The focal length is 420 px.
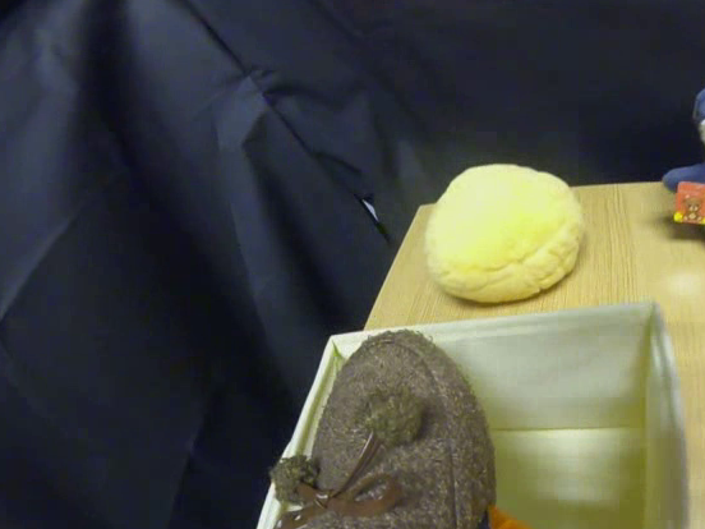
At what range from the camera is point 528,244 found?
1.157ft

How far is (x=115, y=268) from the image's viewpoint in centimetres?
59.0

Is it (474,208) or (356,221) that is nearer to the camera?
(474,208)

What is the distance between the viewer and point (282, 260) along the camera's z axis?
803 millimetres

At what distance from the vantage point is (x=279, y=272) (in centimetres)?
80.7

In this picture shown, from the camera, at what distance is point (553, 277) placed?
1.229 ft

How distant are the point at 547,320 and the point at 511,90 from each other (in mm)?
518

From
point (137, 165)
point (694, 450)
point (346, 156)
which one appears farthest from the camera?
point (346, 156)

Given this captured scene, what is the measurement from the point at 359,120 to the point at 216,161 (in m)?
0.270

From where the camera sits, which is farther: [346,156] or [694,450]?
[346,156]

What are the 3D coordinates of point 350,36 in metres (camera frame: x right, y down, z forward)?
(-0.037, -0.445, 0.615)

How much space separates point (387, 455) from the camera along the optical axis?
0.411ft

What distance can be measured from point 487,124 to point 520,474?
0.599m

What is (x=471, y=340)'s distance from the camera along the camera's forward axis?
0.216m

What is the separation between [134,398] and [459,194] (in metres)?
0.557

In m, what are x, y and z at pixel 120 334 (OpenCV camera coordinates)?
(-0.366, 0.097, 0.573)

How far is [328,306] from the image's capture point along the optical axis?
888mm

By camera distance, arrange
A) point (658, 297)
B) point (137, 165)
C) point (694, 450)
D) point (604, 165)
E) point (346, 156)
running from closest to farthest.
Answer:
point (694, 450) < point (658, 297) < point (604, 165) < point (137, 165) < point (346, 156)

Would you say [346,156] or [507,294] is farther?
[346,156]

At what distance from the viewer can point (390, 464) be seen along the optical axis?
12.1 cm

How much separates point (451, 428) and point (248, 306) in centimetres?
75.8

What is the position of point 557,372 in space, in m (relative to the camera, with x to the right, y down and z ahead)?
(0.115, 0.068, 0.208)

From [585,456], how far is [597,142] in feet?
1.744
